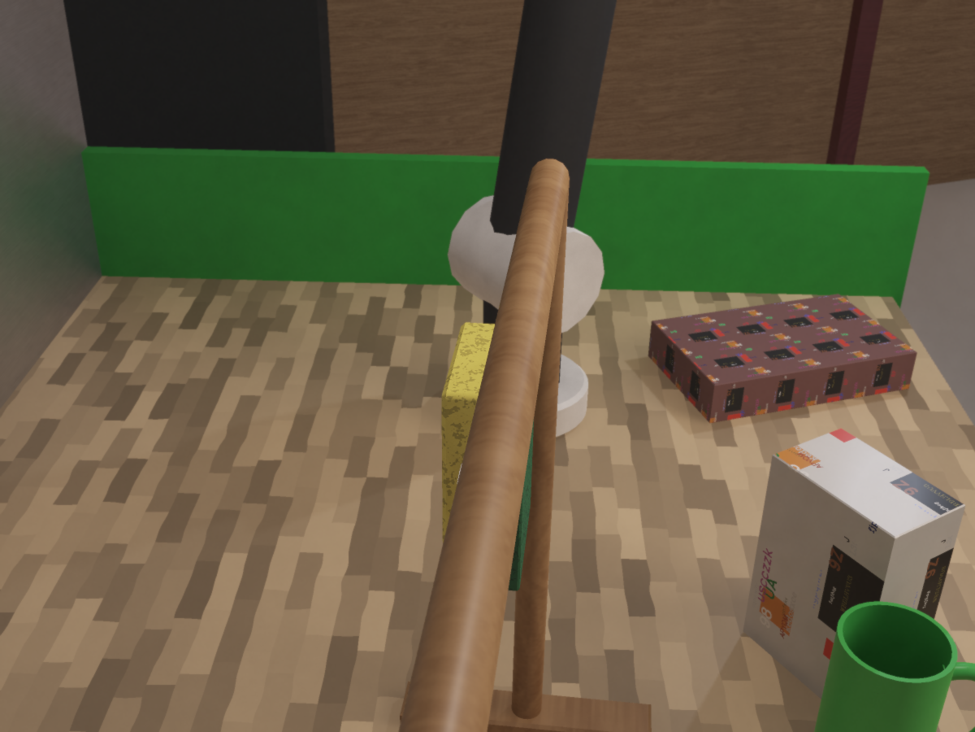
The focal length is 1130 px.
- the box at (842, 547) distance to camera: 70 centimeters
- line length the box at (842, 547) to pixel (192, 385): 65 centimeters
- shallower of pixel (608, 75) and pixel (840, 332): pixel (840, 332)
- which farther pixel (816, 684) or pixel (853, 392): pixel (853, 392)
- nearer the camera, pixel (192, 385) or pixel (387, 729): pixel (387, 729)
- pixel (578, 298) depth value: 98 centimeters
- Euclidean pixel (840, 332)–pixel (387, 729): 63 centimeters
